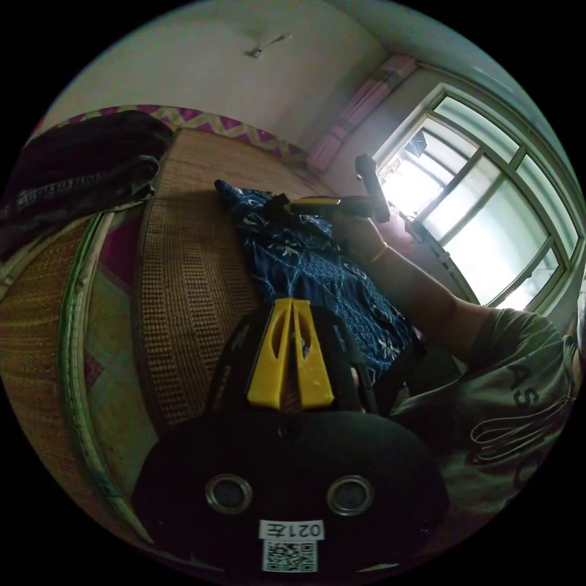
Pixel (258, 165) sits 42.3 inches from the camera.
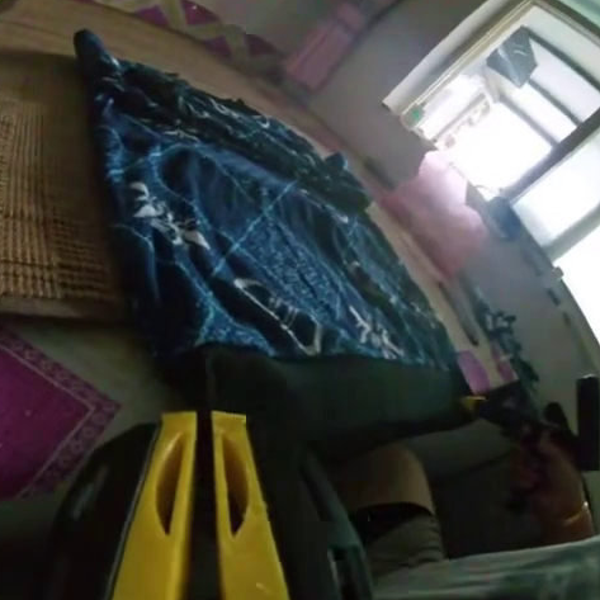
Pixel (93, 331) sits 9.0 inches from the camera.
